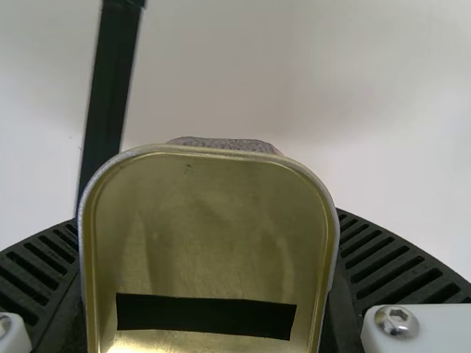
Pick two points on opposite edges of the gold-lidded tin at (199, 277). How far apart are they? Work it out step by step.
Real size ≈ 5.5 cm
Opposite edges: (83, 277), (331, 277)
Apparent size = 331 − 83 = 248 px
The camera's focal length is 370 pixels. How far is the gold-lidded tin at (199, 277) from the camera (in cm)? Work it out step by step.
Distance from the camera = focal length × real size ÷ apparent size = 370 × 5.5 ÷ 248 = 8.2 cm
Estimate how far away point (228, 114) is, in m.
0.179
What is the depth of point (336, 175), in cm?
18.8
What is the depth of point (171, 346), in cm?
8.4
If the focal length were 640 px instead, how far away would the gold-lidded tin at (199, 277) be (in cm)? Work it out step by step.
Distance from the camera = focal length × real size ÷ apparent size = 640 × 5.5 ÷ 248 = 14.2 cm
